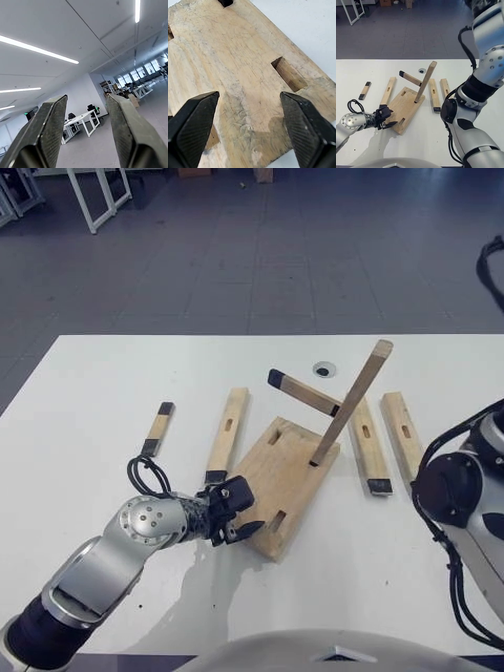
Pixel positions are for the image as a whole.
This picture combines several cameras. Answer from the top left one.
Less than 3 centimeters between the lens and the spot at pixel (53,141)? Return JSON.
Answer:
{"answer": false}
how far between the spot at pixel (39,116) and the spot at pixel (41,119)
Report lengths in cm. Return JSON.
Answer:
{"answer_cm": 0.3}
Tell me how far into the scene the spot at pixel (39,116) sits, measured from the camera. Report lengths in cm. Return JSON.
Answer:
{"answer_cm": 6.5}
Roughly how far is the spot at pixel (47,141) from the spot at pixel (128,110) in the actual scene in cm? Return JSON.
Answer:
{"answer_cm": 5.2}
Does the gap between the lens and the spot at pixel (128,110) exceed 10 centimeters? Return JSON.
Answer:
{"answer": false}
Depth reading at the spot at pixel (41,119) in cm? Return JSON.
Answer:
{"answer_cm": 6.3}
